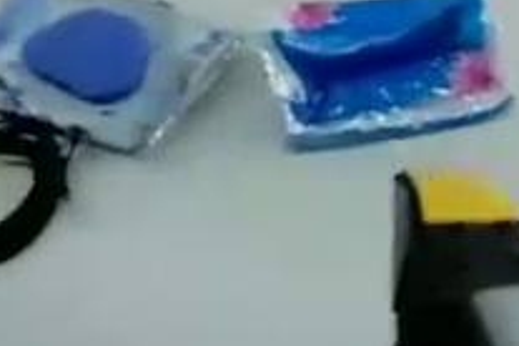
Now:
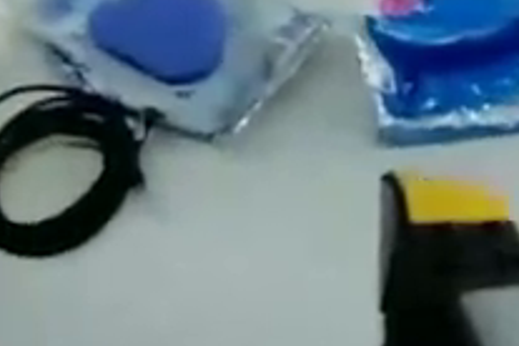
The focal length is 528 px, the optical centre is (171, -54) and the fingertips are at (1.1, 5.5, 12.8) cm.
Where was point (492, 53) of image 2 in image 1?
[401, 58]
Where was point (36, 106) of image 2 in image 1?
out of view
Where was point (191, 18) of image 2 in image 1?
[118, 42]
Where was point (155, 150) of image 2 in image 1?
[81, 165]
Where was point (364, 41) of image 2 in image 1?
[271, 54]
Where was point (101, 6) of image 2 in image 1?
[34, 34]
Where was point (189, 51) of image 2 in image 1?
[114, 72]
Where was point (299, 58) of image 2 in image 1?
[212, 74]
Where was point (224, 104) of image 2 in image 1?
[143, 119]
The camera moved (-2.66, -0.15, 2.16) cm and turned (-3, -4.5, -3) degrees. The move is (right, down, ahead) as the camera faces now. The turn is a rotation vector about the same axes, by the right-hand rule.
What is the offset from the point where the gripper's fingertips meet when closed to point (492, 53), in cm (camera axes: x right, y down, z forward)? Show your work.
Match in image 1: (401, 58)
Lens distortion: too large to triangulate
Depth ≈ 24.2 cm
Right of the camera ≈ 17.3 cm
Down from the camera ≈ 5.8 cm
From the fingertips = (right, down, depth) − fingertips = (17.3, 5.8, 24.2) − (1.1, 5.5, 12.8) = (16.2, 0.3, 11.4) cm
Between the fingers? no
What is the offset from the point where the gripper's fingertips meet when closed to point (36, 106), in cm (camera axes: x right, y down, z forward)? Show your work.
Match in image 1: out of view, so can't triangulate
Depth ≈ 32.0 cm
Right of the camera ≈ -8.7 cm
Down from the camera ≈ 10.3 cm
From the fingertips = (right, down, depth) − fingertips = (-8.7, 10.3, 32.0) − (1.1, 5.5, 12.8) = (-9.8, 4.8, 19.2) cm
Between the fingers? no
